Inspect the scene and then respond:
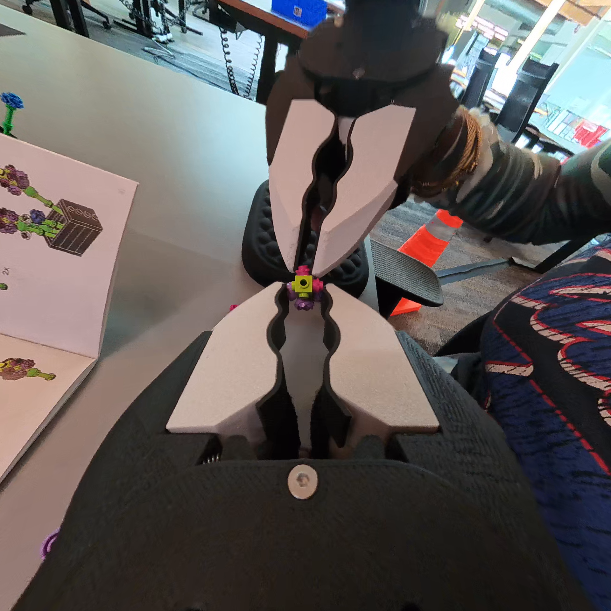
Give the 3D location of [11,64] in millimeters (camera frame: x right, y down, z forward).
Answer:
(-380, -312, 331)

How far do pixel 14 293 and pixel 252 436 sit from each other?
16.2 centimetres

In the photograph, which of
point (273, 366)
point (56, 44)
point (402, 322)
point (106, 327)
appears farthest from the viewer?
point (402, 322)

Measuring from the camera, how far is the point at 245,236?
23.8 centimetres

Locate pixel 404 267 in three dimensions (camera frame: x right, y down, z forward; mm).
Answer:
(168, -65, 437)

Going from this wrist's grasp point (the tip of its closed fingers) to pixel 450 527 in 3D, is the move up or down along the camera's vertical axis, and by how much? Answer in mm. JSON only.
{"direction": "down", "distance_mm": 47}

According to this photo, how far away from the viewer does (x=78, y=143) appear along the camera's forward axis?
269 mm

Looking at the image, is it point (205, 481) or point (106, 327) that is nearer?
point (205, 481)

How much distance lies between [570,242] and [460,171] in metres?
2.458

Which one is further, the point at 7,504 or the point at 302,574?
the point at 7,504

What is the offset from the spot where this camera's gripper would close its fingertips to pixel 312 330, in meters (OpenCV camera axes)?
(0.006, 0.030, 0.064)

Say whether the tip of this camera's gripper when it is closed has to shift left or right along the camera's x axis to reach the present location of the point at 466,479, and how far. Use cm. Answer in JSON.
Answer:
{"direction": "right", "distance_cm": 3.4}

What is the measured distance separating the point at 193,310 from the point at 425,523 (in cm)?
18.0

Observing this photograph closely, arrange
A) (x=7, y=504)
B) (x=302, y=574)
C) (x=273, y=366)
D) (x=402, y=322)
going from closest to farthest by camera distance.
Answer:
1. (x=302, y=574)
2. (x=273, y=366)
3. (x=7, y=504)
4. (x=402, y=322)

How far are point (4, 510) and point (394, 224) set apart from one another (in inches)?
81.56

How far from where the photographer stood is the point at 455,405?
0.221 ft

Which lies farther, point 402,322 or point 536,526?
point 402,322

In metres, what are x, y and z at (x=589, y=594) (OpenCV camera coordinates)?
(0.110, 0.112, 0.099)

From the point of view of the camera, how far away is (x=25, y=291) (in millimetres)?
137

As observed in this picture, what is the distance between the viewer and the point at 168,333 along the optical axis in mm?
172

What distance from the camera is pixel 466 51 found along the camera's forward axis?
3994 millimetres

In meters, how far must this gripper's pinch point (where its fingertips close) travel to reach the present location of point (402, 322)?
1.258

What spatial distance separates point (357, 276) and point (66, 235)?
0.668ft

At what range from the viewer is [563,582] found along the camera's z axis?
41 millimetres

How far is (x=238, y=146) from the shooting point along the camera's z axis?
0.375 meters

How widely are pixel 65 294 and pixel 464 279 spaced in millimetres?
2019

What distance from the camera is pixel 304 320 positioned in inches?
8.34
